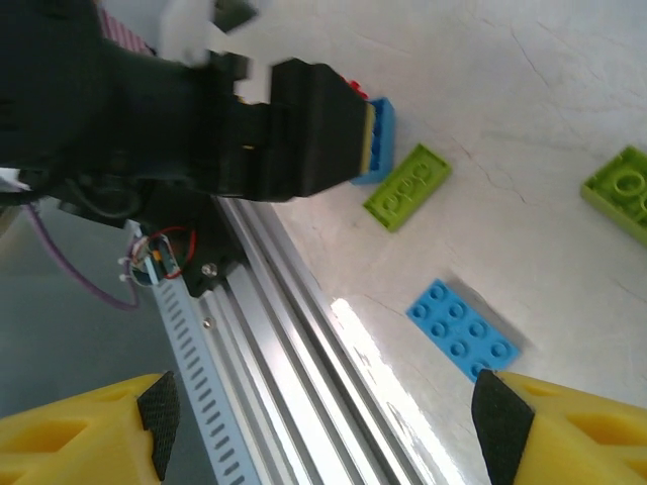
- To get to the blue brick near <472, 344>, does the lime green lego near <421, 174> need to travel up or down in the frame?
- Down.
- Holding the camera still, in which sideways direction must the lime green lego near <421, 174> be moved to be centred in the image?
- Left.
